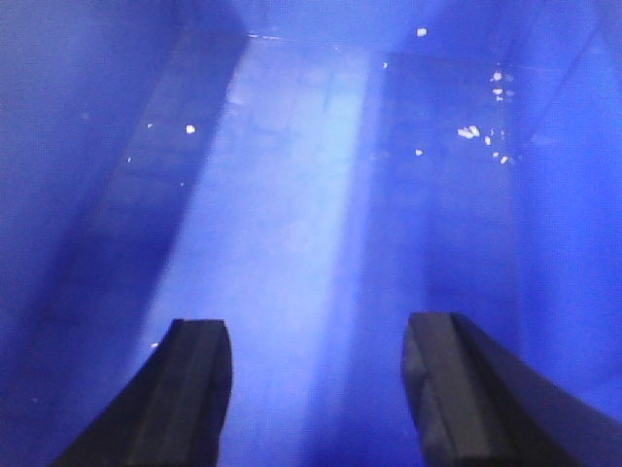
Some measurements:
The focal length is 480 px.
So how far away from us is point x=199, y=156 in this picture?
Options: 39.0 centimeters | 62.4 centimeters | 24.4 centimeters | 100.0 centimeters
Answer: 39.0 centimeters
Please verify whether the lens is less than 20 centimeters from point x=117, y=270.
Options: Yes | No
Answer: No
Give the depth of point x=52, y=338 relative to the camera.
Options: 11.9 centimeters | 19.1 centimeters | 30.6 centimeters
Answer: 30.6 centimeters
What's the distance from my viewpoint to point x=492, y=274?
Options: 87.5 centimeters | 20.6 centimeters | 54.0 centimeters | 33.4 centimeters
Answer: 33.4 centimeters
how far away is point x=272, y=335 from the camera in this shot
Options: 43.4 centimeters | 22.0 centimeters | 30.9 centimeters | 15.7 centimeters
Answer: 30.9 centimeters
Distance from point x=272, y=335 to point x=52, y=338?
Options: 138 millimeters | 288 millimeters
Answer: 138 millimeters
